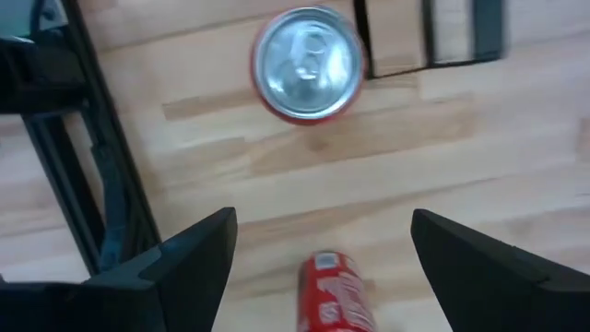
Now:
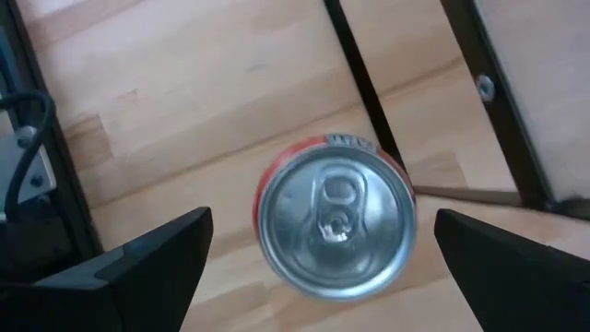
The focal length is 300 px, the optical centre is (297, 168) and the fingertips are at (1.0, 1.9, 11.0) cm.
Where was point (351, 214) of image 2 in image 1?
[319, 62]
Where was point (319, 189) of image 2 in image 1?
[300, 41]
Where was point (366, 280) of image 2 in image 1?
[325, 109]
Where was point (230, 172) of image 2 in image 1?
[224, 41]
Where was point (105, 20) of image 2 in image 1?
out of view
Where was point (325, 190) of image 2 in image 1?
[304, 42]
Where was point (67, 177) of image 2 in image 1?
[75, 19]
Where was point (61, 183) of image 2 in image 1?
[71, 22]
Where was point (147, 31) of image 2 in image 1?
out of view
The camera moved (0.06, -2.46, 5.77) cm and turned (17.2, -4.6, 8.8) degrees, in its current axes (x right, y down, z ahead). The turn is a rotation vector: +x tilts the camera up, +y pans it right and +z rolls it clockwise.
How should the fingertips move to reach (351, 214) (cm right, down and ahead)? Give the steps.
Match in image 1: (319, 62)
Lens distortion: small
Corrected for the turn = (319, 62) rotated by (-17.2, 4.6, -8.8) degrees = (333, 152)
Shift in y = 152 - 214 = -62 px
Pixels from centre = 152 - 168 = -16 px
Depth = (focal length × move down - pixels from centre × move ahead) / shift = (300 × (-2.46) - (-16) × 5.77) / (-62) = (-738 - (-92.32)) / (-62) = -645.68 / (-62) = 10.4 cm
Right of the camera = (x - centre x) × depth / focal length = (351 - 297) × 10.4 / 300 = 1.9 cm
Down from the camera = (y - centre y) × depth / focal length = (214 - 168) × 10.4 / 300 = 1.6 cm
Offset = (right, down, depth) - fingertips = (1.9, 1.6, 10.4) - (1.0, 1.9, 11.0) = (0.9, -0.3, -0.6) cm
Would the fingertips close on that exact spot? yes
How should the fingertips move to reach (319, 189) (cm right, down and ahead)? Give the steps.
Match in image 1: (300, 41)
Lens distortion: small
Corrected for the turn = (300, 41) rotated by (-17.2, 4.6, -8.8) degrees = (312, 137)
Shift in y = 137 - 189 = -52 px
Pixels from centre = 137 - 168 = -31 px
Depth = (focal length × move down - pixels from centre × move ahead) / shift = (300 × (-2.46) - (-31) × 5.77) / (-52) = (-738 - (-178.87)) / (-52) = -559.13 / (-52) = 10.8 cm
Right of the camera = (x - centre x) × depth / focal length = (319 - 297) × 10.8 / 300 = 0.8 cm
Down from the camera = (y - centre y) × depth / focal length = (189 - 168) × 10.8 / 300 = 0.8 cm
Offset = (right, down, depth) - fingertips = (0.8, 0.8, 10.8) - (1.0, 1.9, 11.0) = (-0.2, -1.1, -0.2) cm
Would the fingertips close on that exact spot? maybe
